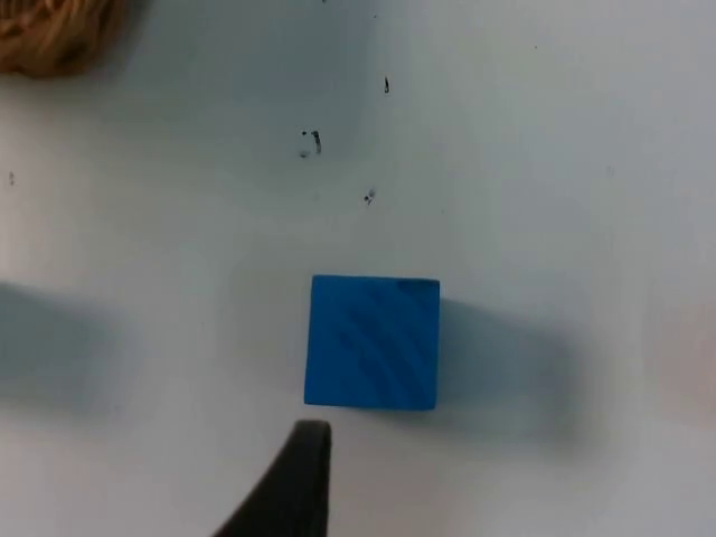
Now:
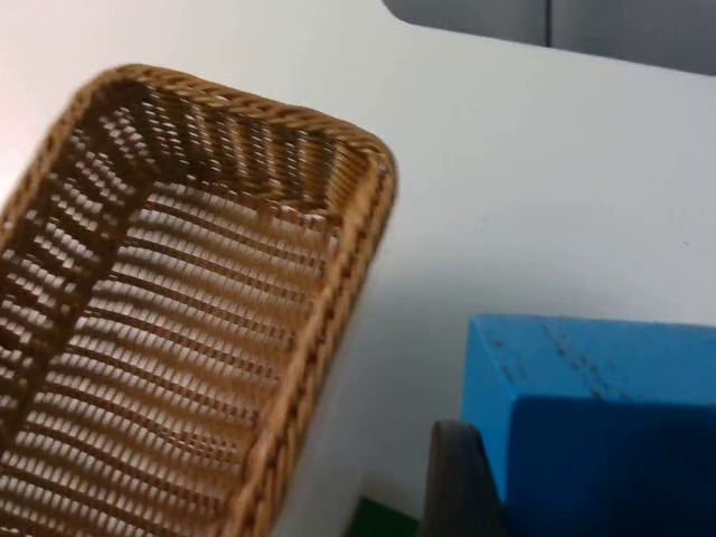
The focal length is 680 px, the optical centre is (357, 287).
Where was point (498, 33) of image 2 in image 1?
out of view
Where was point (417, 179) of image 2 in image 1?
out of view
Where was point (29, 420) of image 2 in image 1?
out of view
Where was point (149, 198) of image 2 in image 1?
out of view
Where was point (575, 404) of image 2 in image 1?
moved
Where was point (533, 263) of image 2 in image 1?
out of view
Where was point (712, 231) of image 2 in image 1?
out of view
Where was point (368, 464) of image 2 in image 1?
out of view
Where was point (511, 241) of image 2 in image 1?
out of view
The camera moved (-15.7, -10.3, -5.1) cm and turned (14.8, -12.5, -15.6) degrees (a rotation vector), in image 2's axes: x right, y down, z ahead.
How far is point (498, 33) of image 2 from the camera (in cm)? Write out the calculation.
Match in image 1: out of view, so can't triangulate
Depth: about 59.9 cm
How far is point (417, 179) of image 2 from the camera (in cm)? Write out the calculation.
Match in image 1: out of view, so can't triangulate
Depth: about 51.5 cm
